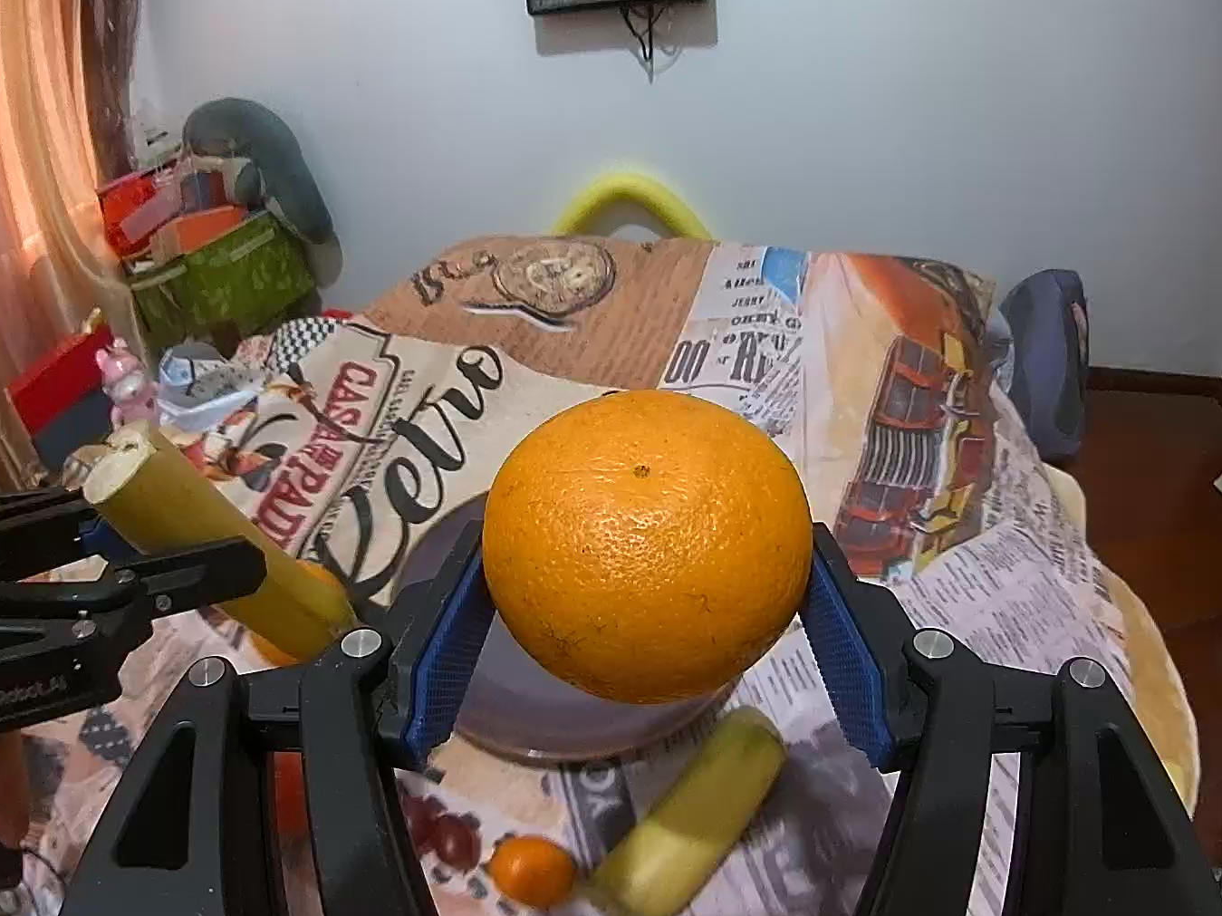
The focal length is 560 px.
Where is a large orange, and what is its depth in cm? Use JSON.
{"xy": [646, 530], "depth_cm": 8.2}
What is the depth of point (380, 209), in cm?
136.9
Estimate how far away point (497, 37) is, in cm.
108.1
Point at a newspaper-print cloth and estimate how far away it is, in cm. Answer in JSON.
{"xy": [851, 358], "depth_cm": 42.6}
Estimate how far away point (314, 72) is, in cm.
115.0
